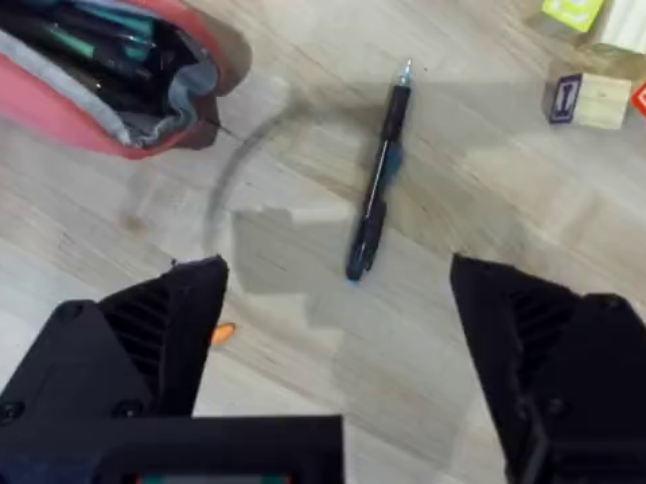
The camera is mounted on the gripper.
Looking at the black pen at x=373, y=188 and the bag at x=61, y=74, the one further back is the black pen.
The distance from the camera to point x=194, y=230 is 12.9 in.
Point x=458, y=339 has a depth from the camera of 13.6 in.
